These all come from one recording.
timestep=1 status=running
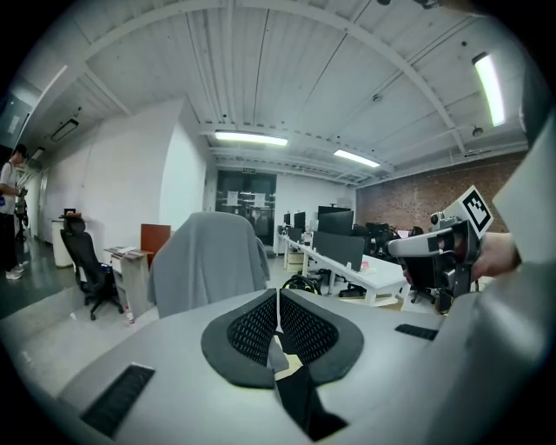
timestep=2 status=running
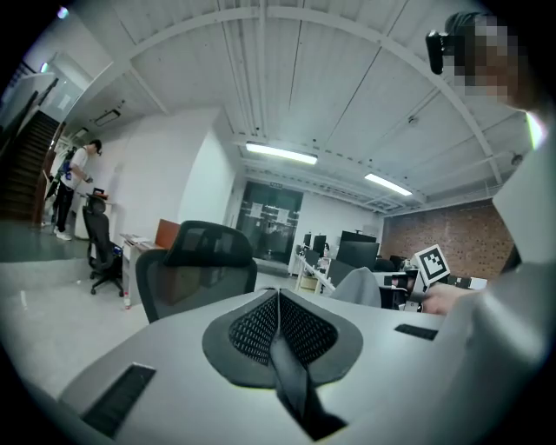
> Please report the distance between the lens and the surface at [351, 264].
From where the picture was taken, the surface at [351, 264] is about 1.14 metres away.
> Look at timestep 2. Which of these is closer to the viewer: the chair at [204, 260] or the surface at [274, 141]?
Comparing the chair at [204, 260] with the surface at [274, 141], the nearer to the camera is the chair at [204, 260].
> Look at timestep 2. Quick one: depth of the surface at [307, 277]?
The estimated depth of the surface at [307, 277] from the camera is 2.52 metres.
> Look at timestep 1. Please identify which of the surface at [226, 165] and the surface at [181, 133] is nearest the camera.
Of the two, the surface at [226, 165] and the surface at [181, 133], the one nearest the camera is the surface at [181, 133].
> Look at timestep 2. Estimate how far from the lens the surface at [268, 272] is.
The camera sees the surface at [268, 272] at a depth of 3.79 metres.
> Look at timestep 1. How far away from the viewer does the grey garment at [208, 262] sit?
By my estimate, the grey garment at [208, 262] is 0.42 metres from the camera.
